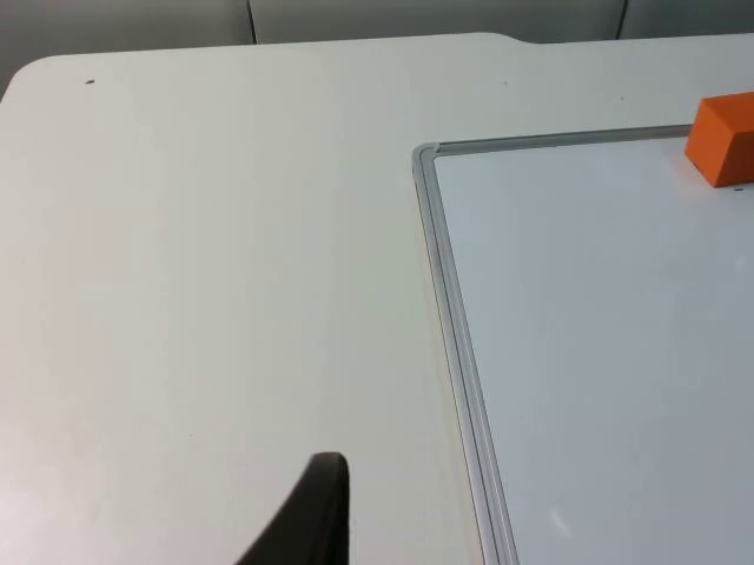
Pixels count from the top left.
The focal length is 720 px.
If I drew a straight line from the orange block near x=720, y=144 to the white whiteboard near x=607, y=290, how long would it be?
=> About 6.0 inches.
